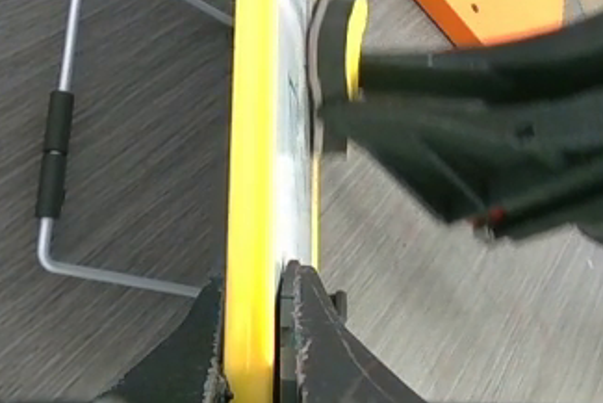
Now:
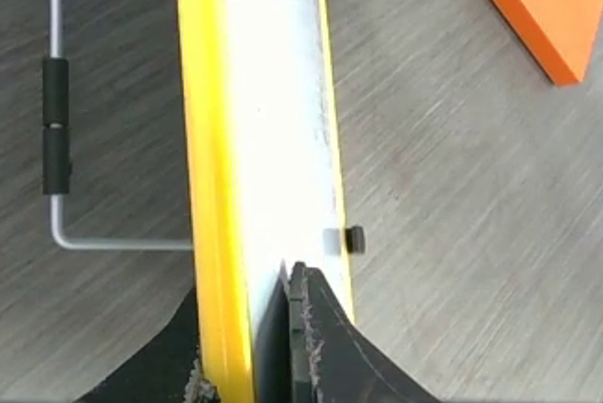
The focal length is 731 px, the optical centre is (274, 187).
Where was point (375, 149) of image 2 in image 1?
[380, 201]
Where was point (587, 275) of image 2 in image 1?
[578, 303]
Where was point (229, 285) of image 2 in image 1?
moved
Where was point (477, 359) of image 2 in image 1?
[494, 393]
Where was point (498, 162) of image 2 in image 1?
hidden
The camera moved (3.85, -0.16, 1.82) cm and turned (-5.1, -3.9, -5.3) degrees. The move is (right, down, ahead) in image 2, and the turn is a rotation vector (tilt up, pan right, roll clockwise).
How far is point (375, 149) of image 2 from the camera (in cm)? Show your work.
Match in image 1: (380, 201)
Lens distortion: small
With the camera's turn undone = (380, 201) rotated by (5.1, 3.9, 5.3) degrees = (433, 148)
Shift in x = 433 - 375 = 58 px
Pixels from centre = 433 - 274 = 159 px
Depth = (focal length * move right - pixels from centre * move ahead) / shift = (731 * 3.85 - 159 * 1.82) / 58 = (2814.35 - 289.38) / 58 = 2524.97 / 58 = 43.5 cm
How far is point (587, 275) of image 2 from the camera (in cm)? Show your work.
Match in image 1: (578, 303)
Lens distortion: small
With the camera's turn undone = (578, 303) rotated by (5.1, 3.9, 5.3) degrees = (625, 270)
Shift in x = 625 - 587 = 38 px
Pixels from centre = 625 - 274 = 351 px
Depth = (focal length * move right - pixels from centre * move ahead) / shift = (731 * 3.85 - 351 * 1.82) / 38 = (2814.35 - 638.82) / 38 = 2175.53 / 38 = 57.3 cm
